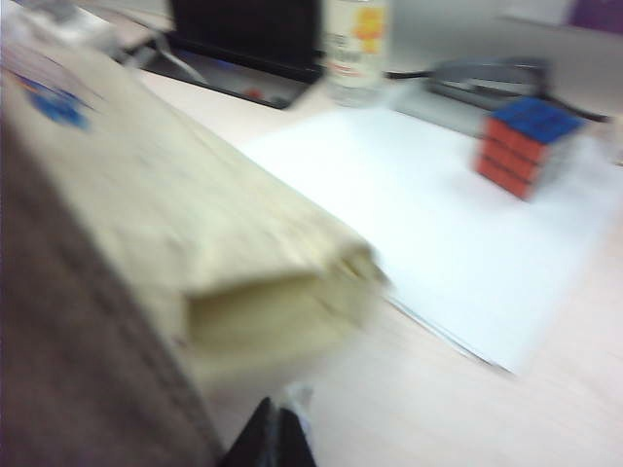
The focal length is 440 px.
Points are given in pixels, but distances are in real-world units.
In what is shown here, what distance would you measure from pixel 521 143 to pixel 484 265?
10.7 centimetres

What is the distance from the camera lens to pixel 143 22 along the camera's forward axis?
2.151 ft

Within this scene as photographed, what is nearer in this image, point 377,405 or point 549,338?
point 377,405

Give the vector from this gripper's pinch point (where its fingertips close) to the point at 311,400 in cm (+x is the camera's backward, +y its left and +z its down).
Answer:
(-15.9, -0.5, 5.9)

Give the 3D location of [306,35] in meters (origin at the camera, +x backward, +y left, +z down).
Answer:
(-0.530, 0.013, -0.234)

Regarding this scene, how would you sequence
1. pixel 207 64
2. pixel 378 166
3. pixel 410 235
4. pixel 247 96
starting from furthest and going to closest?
1. pixel 207 64
2. pixel 247 96
3. pixel 378 166
4. pixel 410 235

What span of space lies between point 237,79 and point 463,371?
0.43 metres

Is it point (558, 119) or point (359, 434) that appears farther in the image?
point (558, 119)

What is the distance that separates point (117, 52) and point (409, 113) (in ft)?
1.19

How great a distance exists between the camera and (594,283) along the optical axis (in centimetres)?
31.4

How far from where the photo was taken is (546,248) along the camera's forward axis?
33.9 cm

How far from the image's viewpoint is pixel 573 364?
27.0cm

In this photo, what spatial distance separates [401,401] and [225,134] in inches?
12.37

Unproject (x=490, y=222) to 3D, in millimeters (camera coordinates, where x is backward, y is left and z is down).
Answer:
(-359, -140, -8)

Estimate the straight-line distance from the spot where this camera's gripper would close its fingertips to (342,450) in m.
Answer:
0.16

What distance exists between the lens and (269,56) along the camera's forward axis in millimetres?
571

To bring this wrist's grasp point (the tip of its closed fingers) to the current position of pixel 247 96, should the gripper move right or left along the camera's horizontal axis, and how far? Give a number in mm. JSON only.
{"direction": "left", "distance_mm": 70}

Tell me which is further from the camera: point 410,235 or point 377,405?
point 410,235

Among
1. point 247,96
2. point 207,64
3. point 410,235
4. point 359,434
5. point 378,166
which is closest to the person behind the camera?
point 359,434

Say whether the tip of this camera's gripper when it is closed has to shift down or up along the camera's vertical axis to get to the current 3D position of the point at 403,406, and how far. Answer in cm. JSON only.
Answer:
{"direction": "down", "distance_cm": 6.2}

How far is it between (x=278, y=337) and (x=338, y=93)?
32.0 cm

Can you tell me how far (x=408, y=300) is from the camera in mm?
304

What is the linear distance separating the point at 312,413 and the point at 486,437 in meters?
0.09

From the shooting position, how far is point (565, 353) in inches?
10.82

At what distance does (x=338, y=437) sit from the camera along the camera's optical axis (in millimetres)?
240

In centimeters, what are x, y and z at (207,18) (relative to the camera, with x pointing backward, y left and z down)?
(-57.7, 14.2, -27.7)

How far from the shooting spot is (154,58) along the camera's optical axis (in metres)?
0.57
